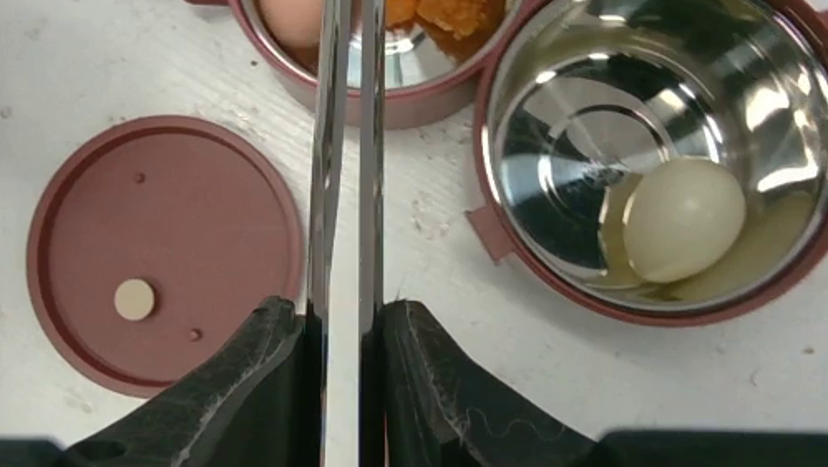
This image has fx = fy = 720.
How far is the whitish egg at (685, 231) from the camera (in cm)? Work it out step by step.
Physical span ~ 5.3 cm
Opposite edges: (685, 158), (685, 276)
Span in the image = 276 - 158 = 118 px
Distance = focal length * physical span / span in the image = 720 * 5.3 / 118 = 32.3 cm
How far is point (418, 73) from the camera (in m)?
0.376
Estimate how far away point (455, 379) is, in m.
0.096
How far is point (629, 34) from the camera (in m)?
0.313
